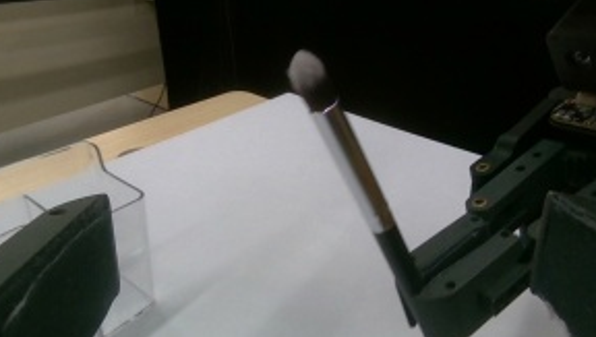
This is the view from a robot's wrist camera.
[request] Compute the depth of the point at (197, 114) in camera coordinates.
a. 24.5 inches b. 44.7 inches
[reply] a.
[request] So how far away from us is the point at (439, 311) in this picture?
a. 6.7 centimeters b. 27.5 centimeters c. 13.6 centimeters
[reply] c.
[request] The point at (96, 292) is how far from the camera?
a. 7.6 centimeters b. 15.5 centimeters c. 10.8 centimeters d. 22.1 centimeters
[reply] a.
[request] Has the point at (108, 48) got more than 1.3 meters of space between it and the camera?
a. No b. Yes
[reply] b.
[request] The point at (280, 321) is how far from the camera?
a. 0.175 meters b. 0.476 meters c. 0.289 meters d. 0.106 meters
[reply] c.
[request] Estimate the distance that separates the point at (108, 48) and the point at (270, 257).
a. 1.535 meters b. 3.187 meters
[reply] a.
